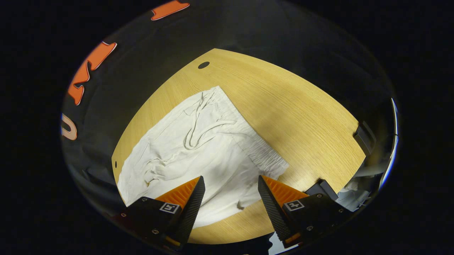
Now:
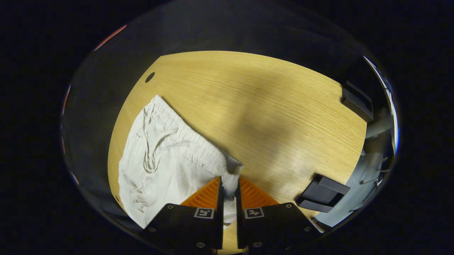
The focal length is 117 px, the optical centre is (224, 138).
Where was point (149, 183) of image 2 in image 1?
[183, 158]
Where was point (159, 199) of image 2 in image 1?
[186, 175]
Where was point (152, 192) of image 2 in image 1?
[180, 167]
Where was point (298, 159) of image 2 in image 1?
[311, 165]
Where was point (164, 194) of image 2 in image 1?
[196, 171]
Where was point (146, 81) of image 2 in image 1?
[199, 67]
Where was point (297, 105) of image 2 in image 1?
[323, 128]
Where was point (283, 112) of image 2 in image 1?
[312, 130]
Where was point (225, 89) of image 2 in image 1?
[277, 101]
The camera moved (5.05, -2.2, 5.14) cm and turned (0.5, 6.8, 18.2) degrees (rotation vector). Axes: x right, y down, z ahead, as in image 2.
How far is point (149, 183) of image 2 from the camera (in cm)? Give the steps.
Same point in image 1: (183, 158)
Lens distortion: too large to triangulate
Depth by eye ≈ 19.0 cm
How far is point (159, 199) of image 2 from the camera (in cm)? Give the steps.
Same point in image 1: (186, 175)
Lens distortion: too large to triangulate
Depth by eye ≈ 17.1 cm
